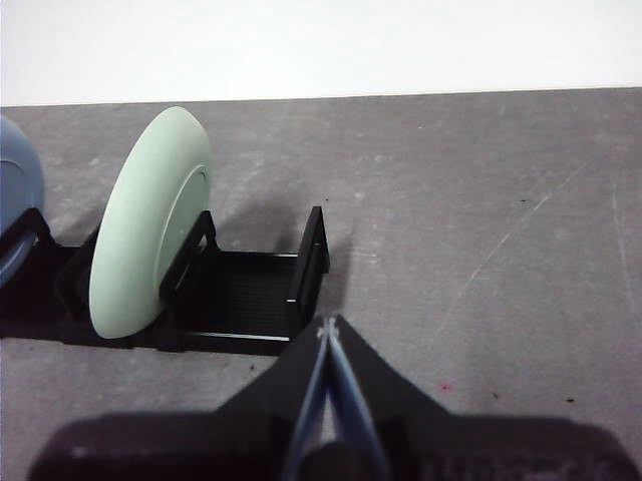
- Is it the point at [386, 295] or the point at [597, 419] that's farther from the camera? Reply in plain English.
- The point at [386, 295] sits farther back.
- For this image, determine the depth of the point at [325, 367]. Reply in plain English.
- The depth is 11.4 centimetres.
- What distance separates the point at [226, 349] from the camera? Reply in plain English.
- It's about 40.0 centimetres away.
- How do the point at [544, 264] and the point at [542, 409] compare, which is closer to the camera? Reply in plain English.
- Closer: the point at [542, 409]
